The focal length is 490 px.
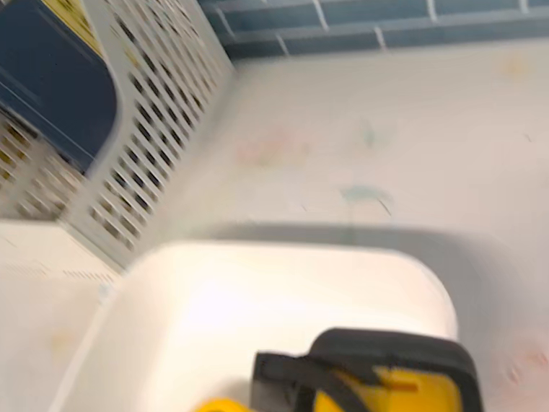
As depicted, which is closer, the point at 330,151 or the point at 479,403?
the point at 479,403

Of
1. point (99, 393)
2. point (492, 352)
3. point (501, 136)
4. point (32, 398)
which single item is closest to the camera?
point (492, 352)

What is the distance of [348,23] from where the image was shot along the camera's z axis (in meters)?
0.547

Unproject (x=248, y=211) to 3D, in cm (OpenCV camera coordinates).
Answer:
(-1.9, 0.4, 46.1)

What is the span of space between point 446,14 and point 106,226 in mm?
387

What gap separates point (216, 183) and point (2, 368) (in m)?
0.233

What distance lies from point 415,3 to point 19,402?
0.502m

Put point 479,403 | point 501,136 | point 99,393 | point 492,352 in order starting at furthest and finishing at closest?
point 501,136 → point 99,393 → point 492,352 → point 479,403

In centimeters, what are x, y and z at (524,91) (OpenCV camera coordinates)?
(23.0, -9.8, 41.3)

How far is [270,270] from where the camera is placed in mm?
377

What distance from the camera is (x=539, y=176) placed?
1.180ft

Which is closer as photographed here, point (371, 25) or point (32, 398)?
point (32, 398)

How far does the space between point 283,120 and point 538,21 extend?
0.280 metres

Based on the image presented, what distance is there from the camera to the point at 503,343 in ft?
0.998

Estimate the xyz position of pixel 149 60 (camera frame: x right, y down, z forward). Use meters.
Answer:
(-0.111, -0.127, 0.478)

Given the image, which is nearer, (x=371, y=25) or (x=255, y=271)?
(x=255, y=271)

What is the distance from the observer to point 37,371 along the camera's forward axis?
0.451m

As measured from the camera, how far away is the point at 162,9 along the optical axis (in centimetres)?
48.4

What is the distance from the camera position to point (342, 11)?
21.13 inches

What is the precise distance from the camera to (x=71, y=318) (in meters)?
0.472

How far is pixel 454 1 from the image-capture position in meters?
0.480

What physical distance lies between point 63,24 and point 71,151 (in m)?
0.096

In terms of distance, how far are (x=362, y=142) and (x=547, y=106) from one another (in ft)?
0.555
